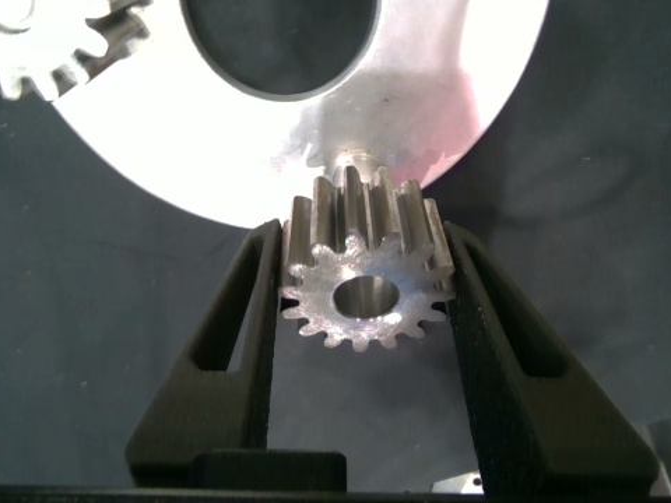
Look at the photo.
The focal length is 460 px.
foreground pick, the smaller gear @ (362, 273) vs the spot at pixel (485, 76):
the smaller gear @ (362, 273)
depth reading for the shiny silver plate @ (224, 154):
135 mm
further back: the spot at pixel (136, 280) or the spot at pixel (302, 431):
the spot at pixel (302, 431)
foreground pick, the spot at pixel (561, 162) vs the spot at pixel (625, 250):
the spot at pixel (561, 162)
camera-to-spot at pixel (436, 189) distance:
155 mm
depth to the spot at pixel (590, 190):
161 mm
